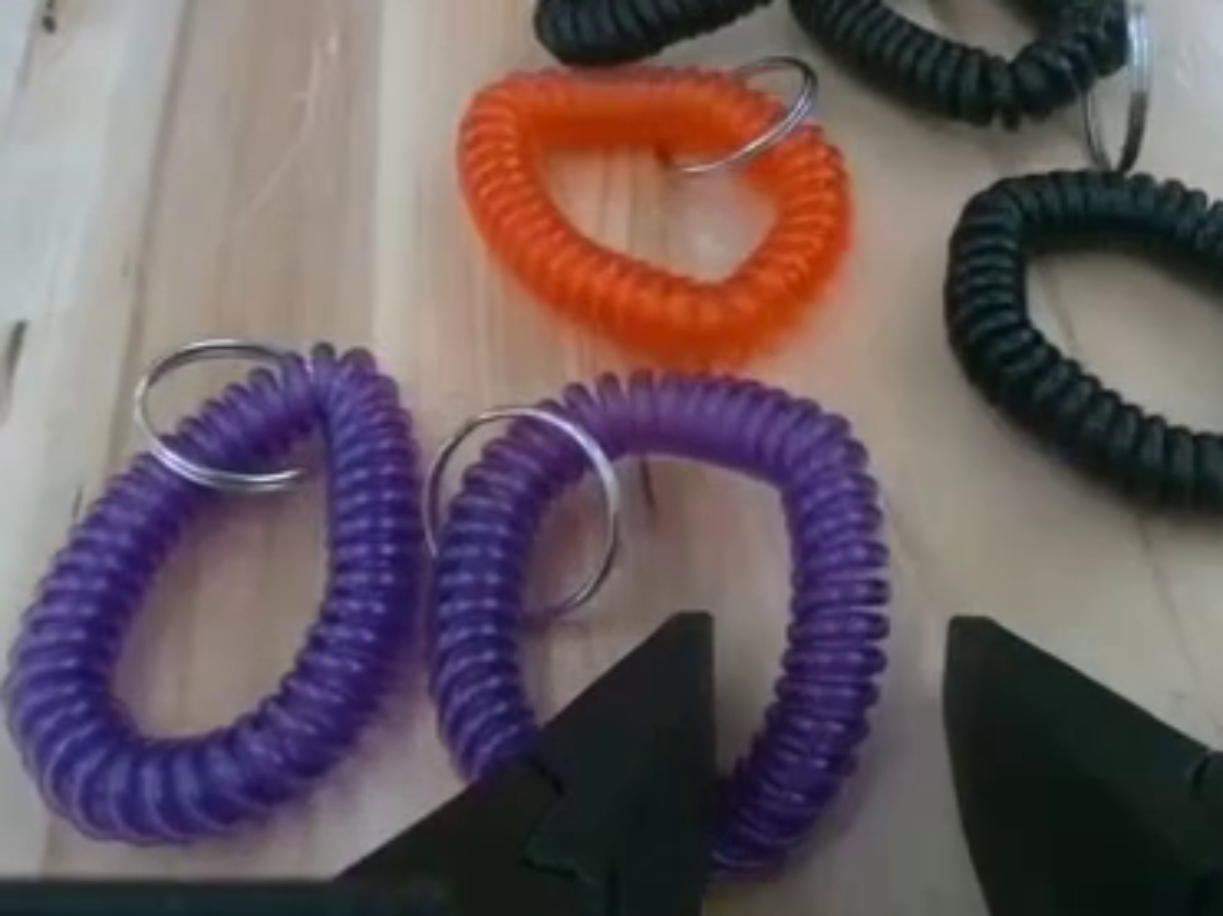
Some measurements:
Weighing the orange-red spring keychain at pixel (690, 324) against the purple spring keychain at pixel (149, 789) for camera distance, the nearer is the purple spring keychain.
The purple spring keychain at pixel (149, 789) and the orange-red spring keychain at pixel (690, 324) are 8.0 centimetres apart.
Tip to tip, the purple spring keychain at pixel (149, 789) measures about 6.1 centimetres.
